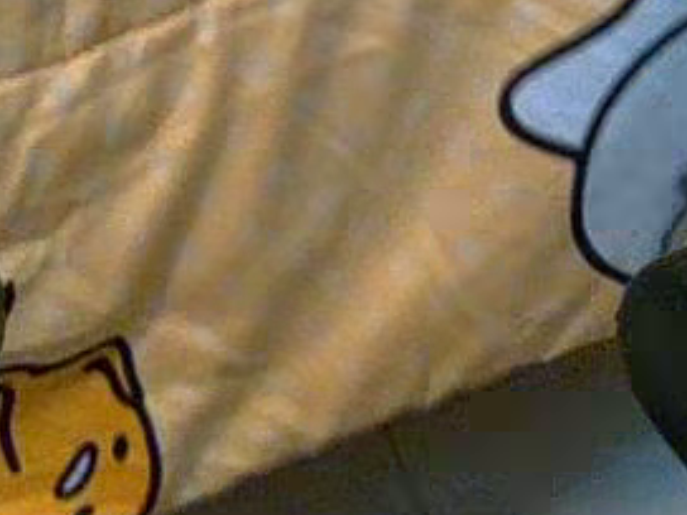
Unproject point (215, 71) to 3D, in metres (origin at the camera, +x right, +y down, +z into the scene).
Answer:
(-0.047, -0.068, 0.371)

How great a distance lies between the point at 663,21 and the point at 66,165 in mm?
242

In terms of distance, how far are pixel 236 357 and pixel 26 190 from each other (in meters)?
0.131

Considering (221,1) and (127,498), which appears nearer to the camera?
(221,1)

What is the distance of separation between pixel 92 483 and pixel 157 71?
0.205 meters

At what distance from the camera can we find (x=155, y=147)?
1.265ft

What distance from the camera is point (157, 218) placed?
1.336ft

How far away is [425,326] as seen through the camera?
48.7 centimetres

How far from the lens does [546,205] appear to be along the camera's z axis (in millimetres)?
462

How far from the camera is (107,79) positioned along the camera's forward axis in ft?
1.176

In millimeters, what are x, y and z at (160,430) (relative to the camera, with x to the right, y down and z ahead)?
(-84, 79, 472)

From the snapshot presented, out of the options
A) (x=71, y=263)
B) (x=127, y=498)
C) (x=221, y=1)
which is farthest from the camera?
(x=127, y=498)

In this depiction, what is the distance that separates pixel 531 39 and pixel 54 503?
29.1 centimetres

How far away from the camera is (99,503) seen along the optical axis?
47.6cm

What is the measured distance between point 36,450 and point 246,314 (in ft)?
0.360

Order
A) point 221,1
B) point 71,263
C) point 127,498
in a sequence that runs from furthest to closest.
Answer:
1. point 127,498
2. point 71,263
3. point 221,1

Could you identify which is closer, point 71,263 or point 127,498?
point 71,263

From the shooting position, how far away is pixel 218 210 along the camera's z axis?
41.9cm

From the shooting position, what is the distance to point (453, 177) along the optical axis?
443 millimetres

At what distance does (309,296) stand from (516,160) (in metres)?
0.108

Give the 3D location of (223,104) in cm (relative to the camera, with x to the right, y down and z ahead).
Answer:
(-4.6, -5.8, 38.2)

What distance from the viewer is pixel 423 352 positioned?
49.4 centimetres

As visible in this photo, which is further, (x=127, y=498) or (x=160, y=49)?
(x=127, y=498)
